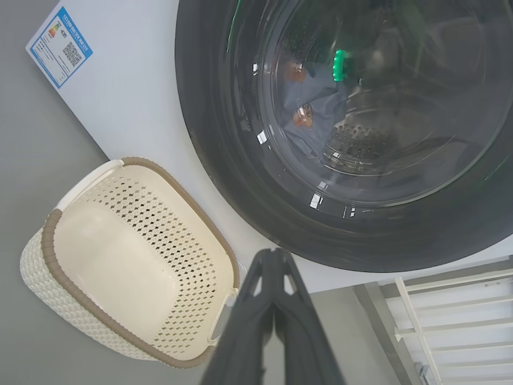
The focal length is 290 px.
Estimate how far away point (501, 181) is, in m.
0.32
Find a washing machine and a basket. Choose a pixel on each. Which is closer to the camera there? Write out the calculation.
Washing machine: pixel (389, 156), depth ~ 41.0 cm
Basket: pixel (128, 262), depth ~ 50.0 cm
Depths: 41.0 < 50.0
Answer: washing machine
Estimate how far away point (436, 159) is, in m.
0.37
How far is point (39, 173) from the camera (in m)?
0.41
